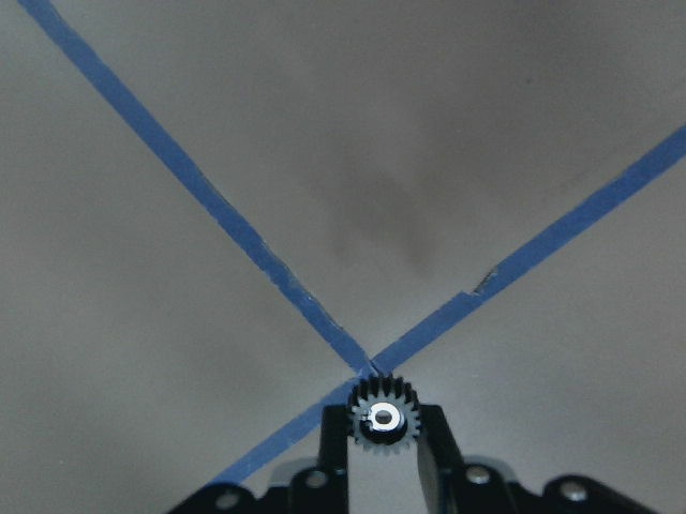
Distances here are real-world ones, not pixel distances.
The vector from the spot at pixel <470, 233> to the spot at pixel <419, 462> has a length of 9.0cm.
distance from the spot at pixel <299, 298> to the spot at pixel <524, 91> is roughly 12.0cm
Of the spot at pixel <419, 462> and the spot at pixel <470, 233>, the camera is farther from the spot at pixel <470, 233>.
